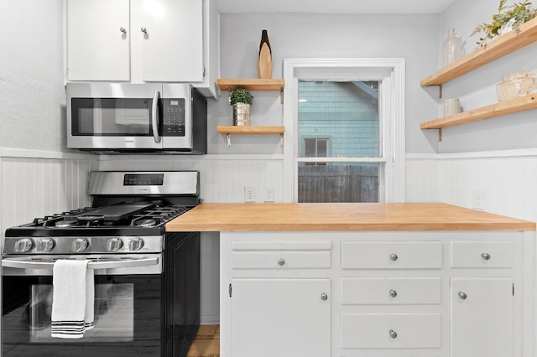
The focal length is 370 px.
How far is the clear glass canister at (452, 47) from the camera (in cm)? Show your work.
Edges: (452, 27), (452, 63)
Real span ≈ 22.2 cm
Apparent span = 63 - 27 = 36 px
Distance = focal length * real span / apparent span = 370 * 22.2 / 36 = 228.2 cm
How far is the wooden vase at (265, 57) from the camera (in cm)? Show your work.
Edges: (265, 29), (265, 79)
Real span ≈ 33.3 cm
Apparent span = 79 - 29 = 50 px
Distance = focal length * real span / apparent span = 370 * 33.3 / 50 = 246.4 cm
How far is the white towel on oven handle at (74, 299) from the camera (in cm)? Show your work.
Edges: (73, 259), (71, 338)
Real span ≈ 32.4 cm
Apparent span = sqrt((73 - 71)^2 + (338 - 259)^2) = 79 px
Distance = focal length * real span / apparent span = 370 * 32.4 / 79 = 151.7 cm
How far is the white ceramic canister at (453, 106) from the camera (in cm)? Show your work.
Edges: (452, 98), (452, 115)
Real span ≈ 10.8 cm
Apparent span = 115 - 98 = 17 px
Distance = focal length * real span / apparent span = 370 * 10.8 / 17 = 235.1 cm
